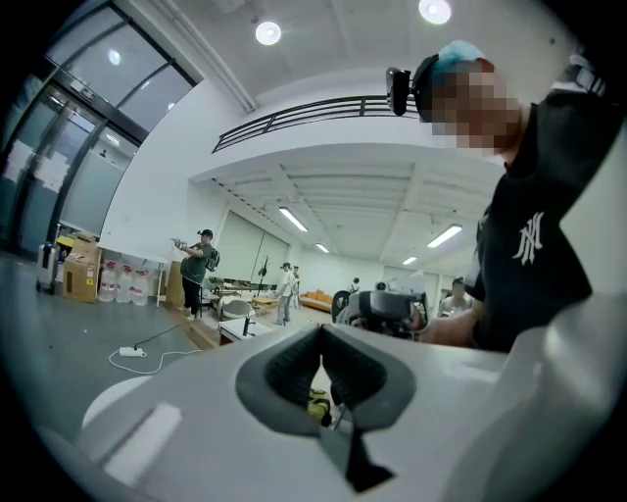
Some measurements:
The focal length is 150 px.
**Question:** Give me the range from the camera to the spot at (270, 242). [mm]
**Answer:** 5532 mm

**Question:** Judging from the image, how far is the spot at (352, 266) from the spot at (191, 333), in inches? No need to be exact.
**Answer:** 190 in

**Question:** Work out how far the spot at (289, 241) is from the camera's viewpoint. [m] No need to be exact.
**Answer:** 5.74 m

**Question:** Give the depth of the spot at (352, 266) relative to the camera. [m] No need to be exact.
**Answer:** 5.26 m

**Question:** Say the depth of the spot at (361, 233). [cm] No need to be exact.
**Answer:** 418 cm

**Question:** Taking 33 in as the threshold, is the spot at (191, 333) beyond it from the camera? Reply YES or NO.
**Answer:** YES

